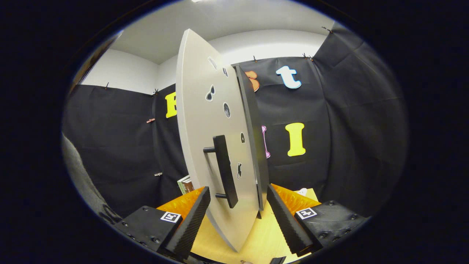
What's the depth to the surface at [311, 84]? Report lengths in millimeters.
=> 911 mm
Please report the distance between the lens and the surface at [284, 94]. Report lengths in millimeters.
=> 974 mm
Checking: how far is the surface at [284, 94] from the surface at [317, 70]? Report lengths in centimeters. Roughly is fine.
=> 60 cm
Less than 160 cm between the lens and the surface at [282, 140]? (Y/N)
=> Y
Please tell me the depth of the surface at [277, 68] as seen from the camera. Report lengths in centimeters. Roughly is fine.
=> 98 cm
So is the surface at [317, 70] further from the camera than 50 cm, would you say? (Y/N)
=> Y
